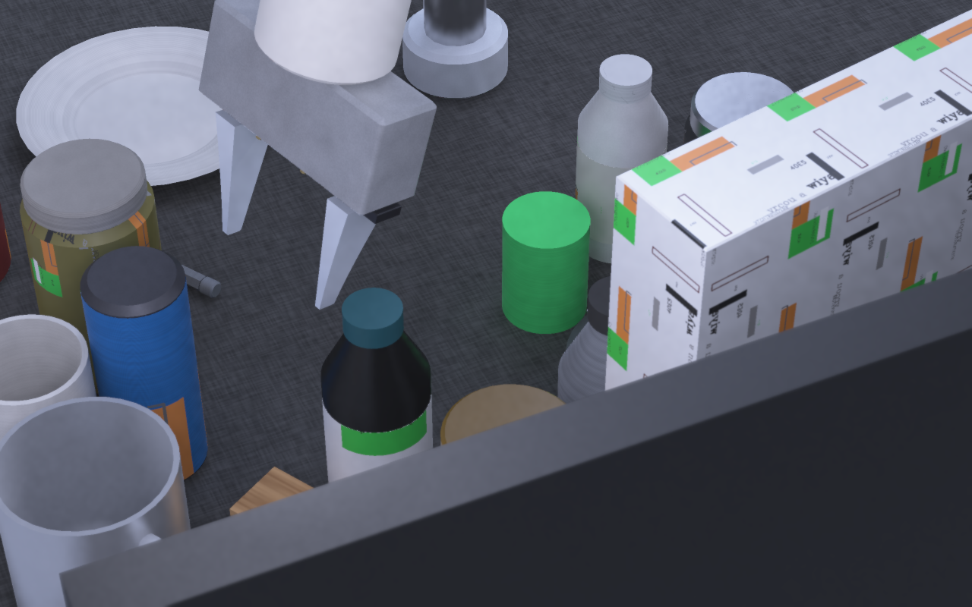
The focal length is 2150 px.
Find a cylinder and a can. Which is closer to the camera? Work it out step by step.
Cylinder: at (545, 262), depth: about 120.9 cm
Can: at (146, 341), depth: about 108.1 cm
Depths: 108.1 < 120.9
Closer: can
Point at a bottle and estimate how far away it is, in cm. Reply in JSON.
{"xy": [616, 141], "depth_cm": 123.1}
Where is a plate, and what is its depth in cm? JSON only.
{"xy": [128, 100], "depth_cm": 140.3}
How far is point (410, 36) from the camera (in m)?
1.402
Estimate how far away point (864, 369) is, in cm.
56.2
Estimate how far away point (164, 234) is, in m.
1.312
